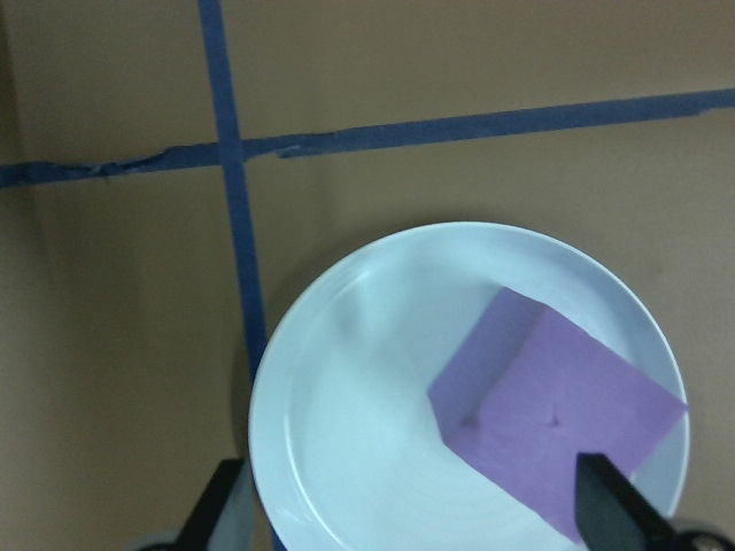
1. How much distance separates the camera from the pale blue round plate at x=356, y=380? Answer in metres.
0.244 meters
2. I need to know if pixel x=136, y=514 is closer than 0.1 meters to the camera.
no
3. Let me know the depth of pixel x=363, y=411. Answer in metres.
0.247 meters
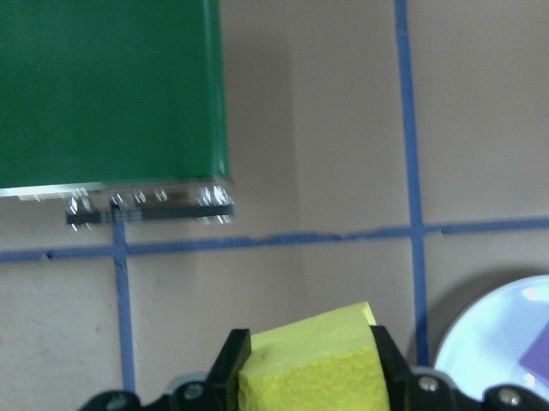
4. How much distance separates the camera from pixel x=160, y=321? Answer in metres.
0.324 meters
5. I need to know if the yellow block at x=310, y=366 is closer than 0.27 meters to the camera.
yes
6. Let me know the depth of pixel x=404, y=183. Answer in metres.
0.321 meters
